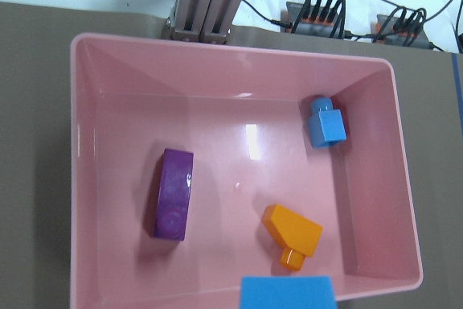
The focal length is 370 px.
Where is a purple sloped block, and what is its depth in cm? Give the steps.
Position in the image: (178, 162)
Edges: (159, 192), (189, 196)
Span in the image = √((189 - 159)² + (196 - 192)²) = 30 px
Actual span ≈ 2.9 cm
Distance from the camera = focal length · actual span / span in the image = 370 · 2.9 / 30 = 35.8 cm
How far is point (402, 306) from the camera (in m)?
0.48
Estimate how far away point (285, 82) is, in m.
0.43
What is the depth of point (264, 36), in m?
0.48
